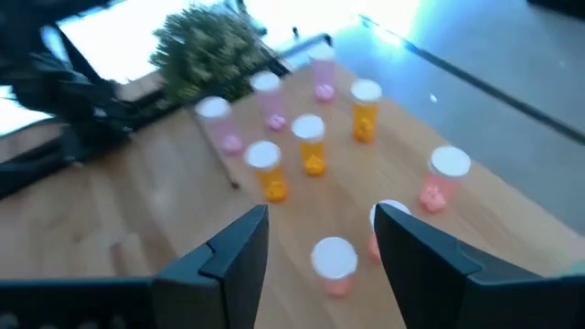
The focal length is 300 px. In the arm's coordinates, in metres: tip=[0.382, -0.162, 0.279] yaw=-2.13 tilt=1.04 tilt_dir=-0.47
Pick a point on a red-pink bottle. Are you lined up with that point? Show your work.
Red-pink bottle: pixel (334, 260)
Going straight down, the gripper lands at: (334, 271)
Error right in the picture ≈ 0.000 m
Error up in the picture ≈ 0.006 m
Picture right, in the arm's axes = (cos(yaw), sin(yaw)) = (cos(-2.13), sin(-2.13)) = (-0.531, -0.848)
Picture up, in the arm's axes = (-sin(yaw), cos(yaw)) = (0.848, -0.531)
Move = error right * picture right + error up * picture up = 0.000 * (-0.531, -0.848) + 0.006 * (0.848, -0.531) = (0.005, -0.003) m
New position = tip + move = (0.382, -0.162) + (0.005, -0.003) = (0.387, -0.165) m
Distance to move = sqrt(0.005^2 + (-0.003)^2) = 0.006 m
Lined up (within 0.02 m)? 0.006 < 0.02, so yes
